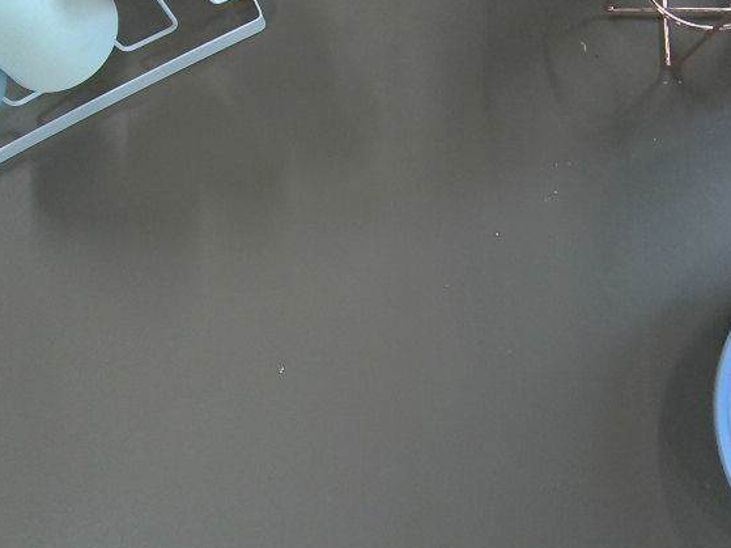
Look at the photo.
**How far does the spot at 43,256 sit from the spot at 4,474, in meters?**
Somewhere around 0.149m.

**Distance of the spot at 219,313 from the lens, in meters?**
It's about 0.414m away.

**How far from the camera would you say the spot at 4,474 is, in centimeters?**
Close to 40.8cm.

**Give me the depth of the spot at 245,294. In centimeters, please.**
41.5cm.

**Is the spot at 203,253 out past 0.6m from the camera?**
No.

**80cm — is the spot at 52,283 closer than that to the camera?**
Yes.

